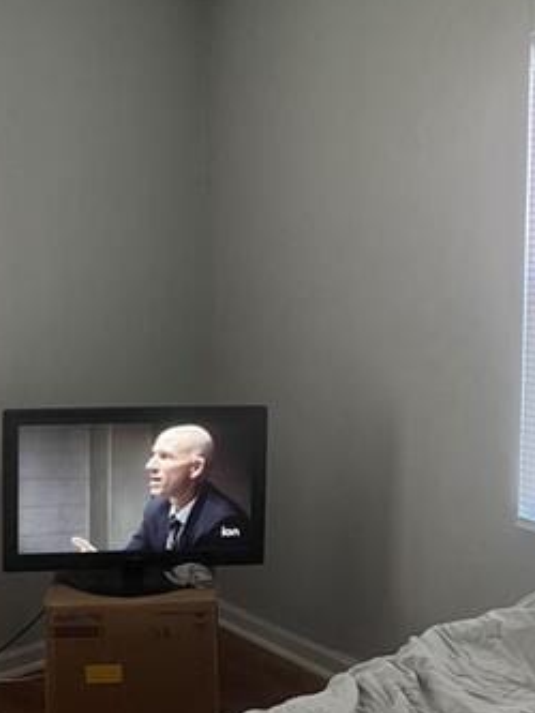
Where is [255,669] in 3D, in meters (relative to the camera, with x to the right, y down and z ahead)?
(-0.04, 1.03, 4.06)

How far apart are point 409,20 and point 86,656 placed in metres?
2.04

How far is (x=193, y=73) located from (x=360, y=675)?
230cm

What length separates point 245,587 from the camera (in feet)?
14.3

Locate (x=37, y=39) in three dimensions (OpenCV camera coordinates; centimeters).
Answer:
(-73, -101, 373)

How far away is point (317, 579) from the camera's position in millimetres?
4059

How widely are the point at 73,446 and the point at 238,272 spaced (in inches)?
40.0

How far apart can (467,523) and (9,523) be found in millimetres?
1316

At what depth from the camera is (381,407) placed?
3.73 m

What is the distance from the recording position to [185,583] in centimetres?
356

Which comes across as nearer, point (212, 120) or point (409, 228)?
point (409, 228)

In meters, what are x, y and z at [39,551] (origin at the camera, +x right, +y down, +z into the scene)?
(-0.67, 0.57, 3.51)

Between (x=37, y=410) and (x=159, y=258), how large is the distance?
2.80 feet

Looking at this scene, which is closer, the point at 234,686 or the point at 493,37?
the point at 493,37

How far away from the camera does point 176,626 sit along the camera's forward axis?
3458 mm

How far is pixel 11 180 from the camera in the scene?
12.3ft

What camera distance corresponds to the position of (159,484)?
11.6ft

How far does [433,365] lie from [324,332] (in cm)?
46

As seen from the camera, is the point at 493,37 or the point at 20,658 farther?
the point at 20,658

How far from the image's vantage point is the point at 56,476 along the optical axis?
137 inches

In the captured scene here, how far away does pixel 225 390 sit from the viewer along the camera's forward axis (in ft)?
14.2
